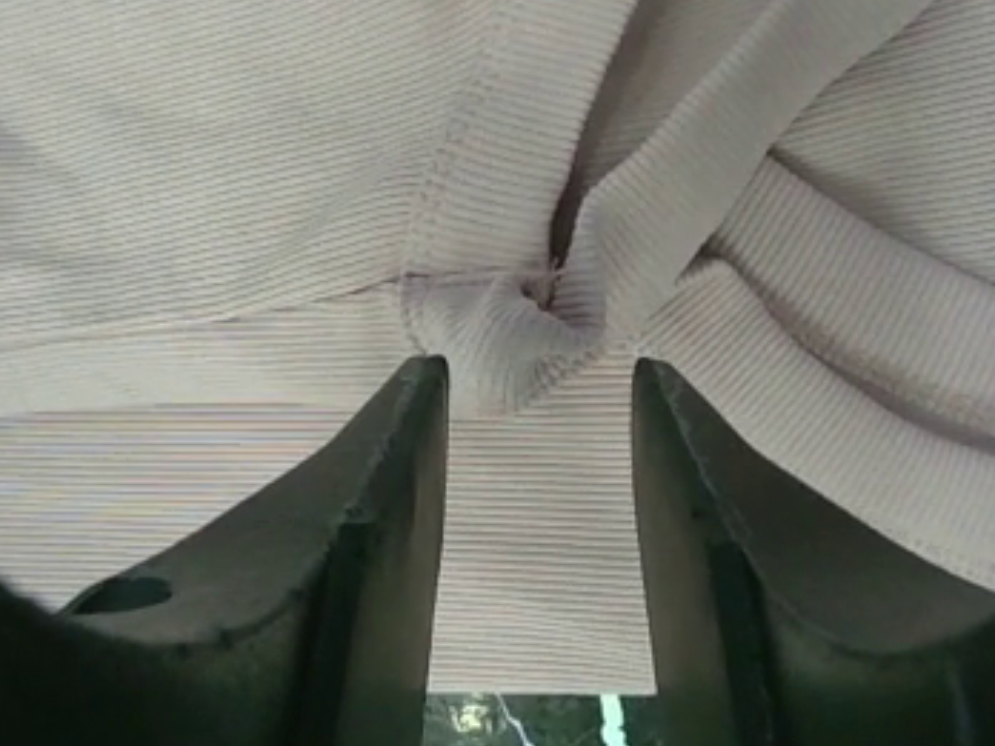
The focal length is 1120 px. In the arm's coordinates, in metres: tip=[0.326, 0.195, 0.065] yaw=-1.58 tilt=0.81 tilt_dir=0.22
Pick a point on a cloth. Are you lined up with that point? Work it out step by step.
Cloth: pixel (910, 32)
Going straight down, the gripper lands at: (584, 349)
Offset right in the picture ≈ 0.051 m
Offset up in the picture ≈ 0.050 m
Picture right, in the arm's axes = (cos(yaw), sin(yaw)) = (cos(-1.58), sin(-1.58)) = (-0.009, -1.000)
Picture up, in the arm's axes = (-sin(yaw), cos(yaw)) = (1.000, -0.009)
Move = offset right × picture right + offset up × picture up = 0.051 × (-0.009, -1.000) + 0.050 × (1.000, -0.009) = (0.050, -0.051) m
Goal = tip + move = (0.326, 0.195) + (0.050, -0.051) = (0.376, 0.144) m
Distance to move = √(0.050² + (-0.051)²) = 0.071 m
Lined up (within 0.02 m)? 0.071 ≥ 0.02, so no
